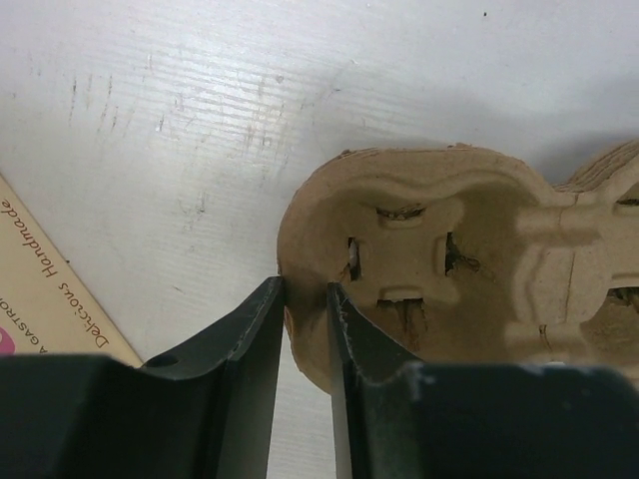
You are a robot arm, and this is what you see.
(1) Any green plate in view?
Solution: No
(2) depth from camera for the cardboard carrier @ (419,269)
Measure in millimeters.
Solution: Approximately 185 millimeters.
